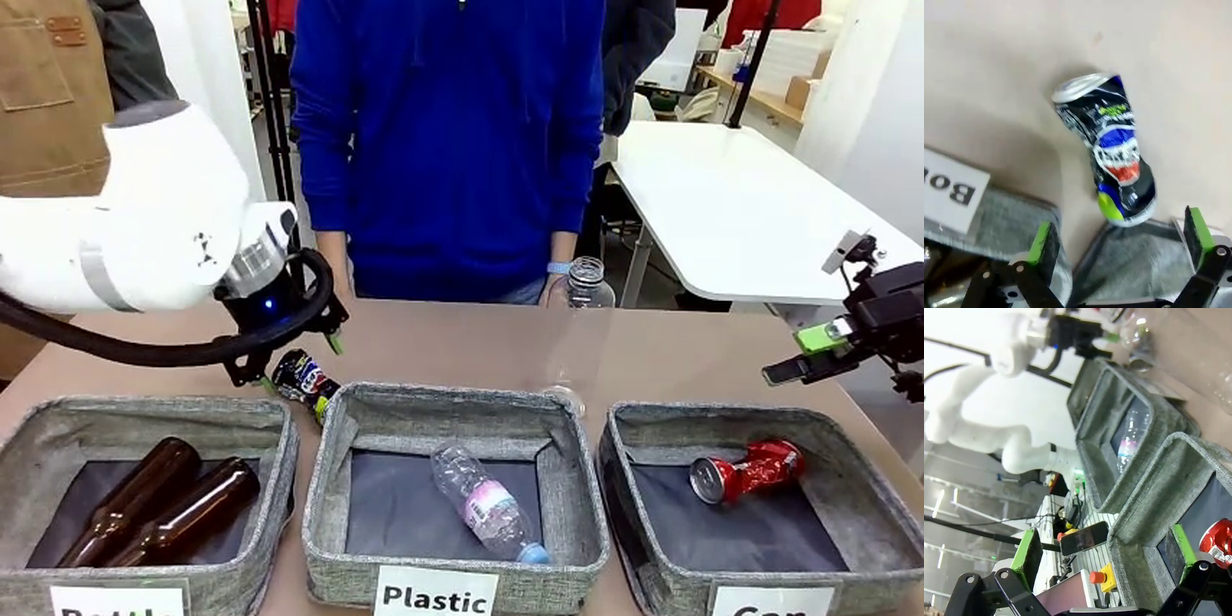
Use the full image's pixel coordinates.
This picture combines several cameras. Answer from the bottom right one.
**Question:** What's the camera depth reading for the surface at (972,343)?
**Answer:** The surface at (972,343) sits about 119.5 cm away.

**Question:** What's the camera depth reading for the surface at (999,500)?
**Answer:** The surface at (999,500) sits about 377.2 cm away.

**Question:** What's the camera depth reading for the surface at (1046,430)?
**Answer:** The surface at (1046,430) sits about 172.8 cm away.

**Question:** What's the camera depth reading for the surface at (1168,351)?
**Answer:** The surface at (1168,351) sits about 21.7 cm away.

